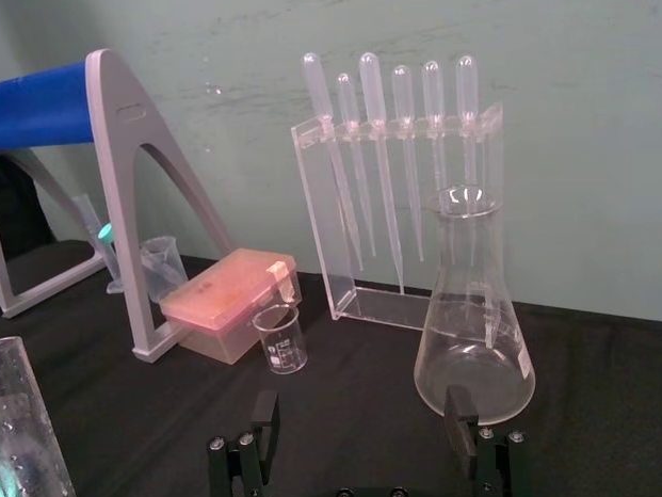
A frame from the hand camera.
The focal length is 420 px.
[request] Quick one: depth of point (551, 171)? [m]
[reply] ~0.559 metres
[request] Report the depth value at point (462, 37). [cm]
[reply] ~54.5 centimetres
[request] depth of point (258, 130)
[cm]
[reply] ~79.3 centimetres
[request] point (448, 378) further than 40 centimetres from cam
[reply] no
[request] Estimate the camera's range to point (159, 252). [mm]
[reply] ~512 millimetres
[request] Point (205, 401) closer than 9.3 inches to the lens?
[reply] no
